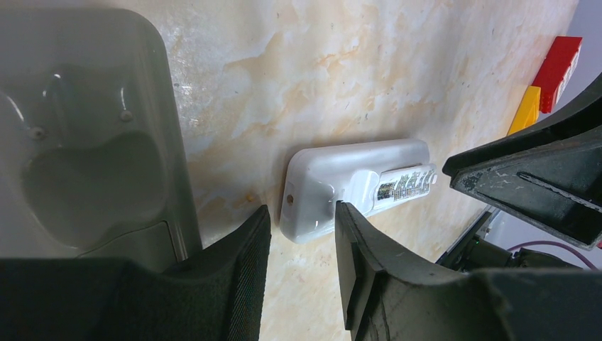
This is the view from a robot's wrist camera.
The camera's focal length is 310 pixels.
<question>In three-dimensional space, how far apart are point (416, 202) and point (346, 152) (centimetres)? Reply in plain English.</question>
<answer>As the crow flies, point (416, 202) to point (346, 152) is 16.7 cm.</answer>
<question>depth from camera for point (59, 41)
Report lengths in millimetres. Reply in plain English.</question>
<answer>The distance between the lens and point (59, 41) is 64 mm.</answer>
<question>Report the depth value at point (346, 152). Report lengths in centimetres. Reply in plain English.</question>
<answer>The camera is separated from point (346, 152) by 16.0 cm.</answer>
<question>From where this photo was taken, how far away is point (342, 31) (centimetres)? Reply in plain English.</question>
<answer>In camera coordinates, point (342, 31) has a depth of 14.6 cm.</answer>
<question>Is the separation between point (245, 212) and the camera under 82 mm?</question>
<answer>no</answer>
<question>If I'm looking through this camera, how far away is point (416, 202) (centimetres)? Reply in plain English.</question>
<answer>The camera sees point (416, 202) at a depth of 29.7 cm.</answer>
